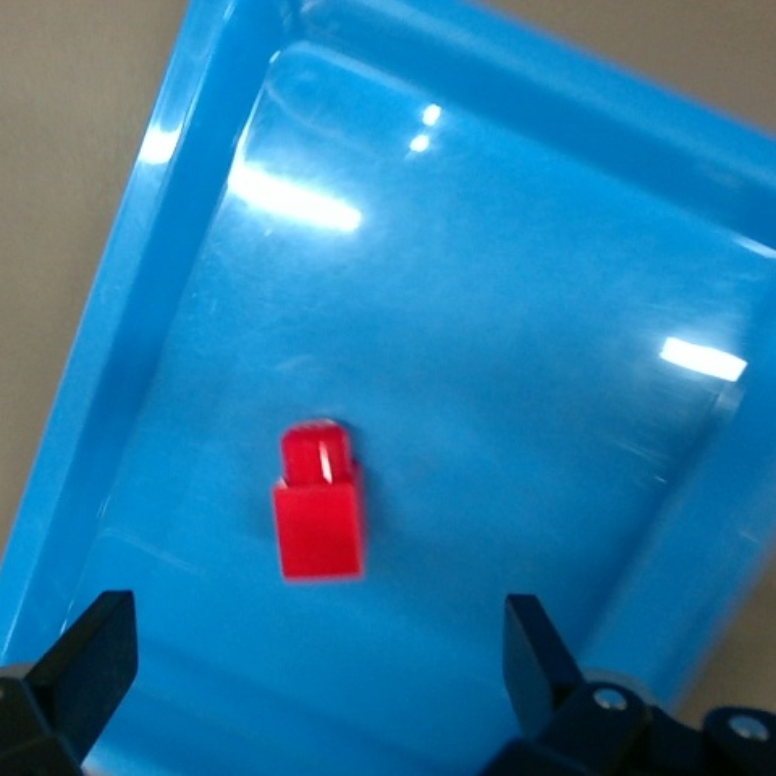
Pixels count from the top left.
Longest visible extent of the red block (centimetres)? Approx. 5.9 centimetres
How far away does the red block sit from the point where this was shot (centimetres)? Approx. 22.8 centimetres
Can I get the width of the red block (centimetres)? Approx. 3.1 centimetres
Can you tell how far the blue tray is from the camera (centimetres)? Approx. 24.0 centimetres
